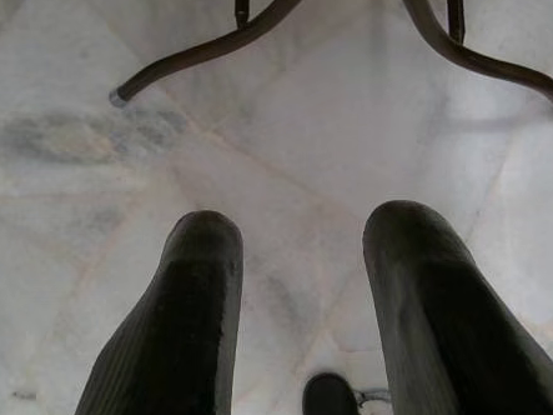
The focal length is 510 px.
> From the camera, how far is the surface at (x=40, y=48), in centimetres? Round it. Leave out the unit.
74
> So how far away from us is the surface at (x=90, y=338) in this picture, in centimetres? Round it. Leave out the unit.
67
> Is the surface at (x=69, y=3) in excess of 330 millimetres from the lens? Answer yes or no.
Yes
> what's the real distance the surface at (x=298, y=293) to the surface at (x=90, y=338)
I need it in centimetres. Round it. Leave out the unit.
28
